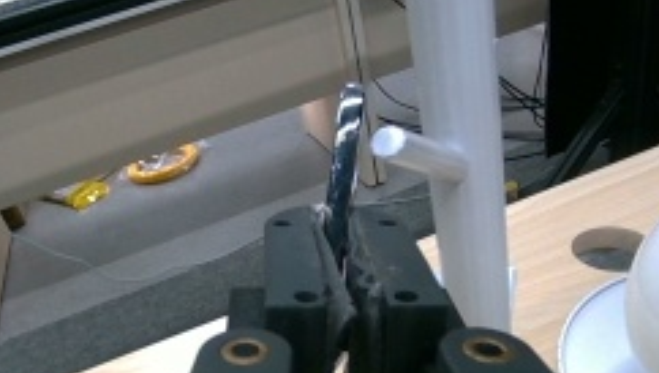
Query: Tell me how far into the scene the surface at 83,284 sits, measured from the camera. Answer in m. No need to be exact. Digits only.
Result: 1.7
Query: Please give distance of the surface at 330,4 from the surface at 208,260. Answer in m. No need to be exact. Digits only.
Result: 0.8
Query: Out of the surface at 300,295 and the surface at 330,4, which is closer in?
Result: surface at 300,295
Query: Give me the range from the camera to the surface at 208,260. Answer in m. No need to be exact. Digits only.
Result: 1.7
Query: Based on this photo, what's the distance between the surface at 4,298 and the surface at 382,170? Answer in m. No need to be exact. Digits only.
Result: 1.2
